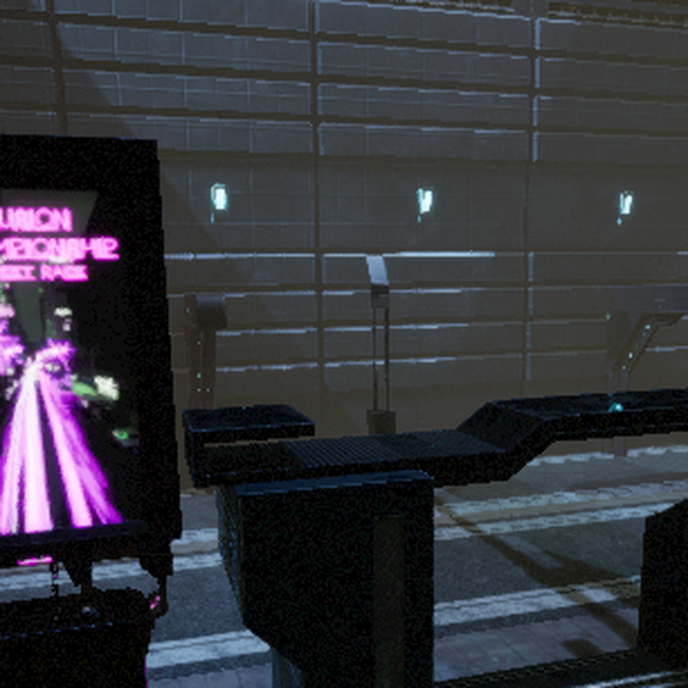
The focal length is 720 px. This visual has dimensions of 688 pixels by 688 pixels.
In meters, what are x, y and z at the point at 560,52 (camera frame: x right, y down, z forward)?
(5.81, -7.64, 20.53)

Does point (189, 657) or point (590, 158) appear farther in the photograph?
point (590, 158)

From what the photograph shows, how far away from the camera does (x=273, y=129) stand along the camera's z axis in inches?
727

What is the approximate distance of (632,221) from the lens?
21.7 m

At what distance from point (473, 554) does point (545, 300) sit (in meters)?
9.70

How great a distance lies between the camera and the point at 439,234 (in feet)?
65.8

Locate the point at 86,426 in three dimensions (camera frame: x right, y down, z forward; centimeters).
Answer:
(-208, 69, 573)

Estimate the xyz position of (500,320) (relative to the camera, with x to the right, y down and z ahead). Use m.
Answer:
(4.42, -0.54, 20.70)

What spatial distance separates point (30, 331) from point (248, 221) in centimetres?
1333

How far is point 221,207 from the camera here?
18342 millimetres

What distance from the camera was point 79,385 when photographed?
5707 mm

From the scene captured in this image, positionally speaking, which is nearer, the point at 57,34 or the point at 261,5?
the point at 57,34

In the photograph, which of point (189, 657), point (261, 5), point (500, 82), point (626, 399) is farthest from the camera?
point (500, 82)

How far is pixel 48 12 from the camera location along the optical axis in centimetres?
1703

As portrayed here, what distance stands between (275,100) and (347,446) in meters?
13.8

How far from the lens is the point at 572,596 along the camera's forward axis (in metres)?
11.2

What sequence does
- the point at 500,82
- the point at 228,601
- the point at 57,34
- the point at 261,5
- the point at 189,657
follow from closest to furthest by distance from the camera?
the point at 189,657
the point at 228,601
the point at 57,34
the point at 261,5
the point at 500,82

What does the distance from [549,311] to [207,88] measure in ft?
35.5

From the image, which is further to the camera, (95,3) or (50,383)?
(95,3)

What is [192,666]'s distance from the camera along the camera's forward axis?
919 centimetres

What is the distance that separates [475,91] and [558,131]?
2.68 metres

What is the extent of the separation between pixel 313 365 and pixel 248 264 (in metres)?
3.08

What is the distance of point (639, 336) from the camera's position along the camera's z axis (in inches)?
800
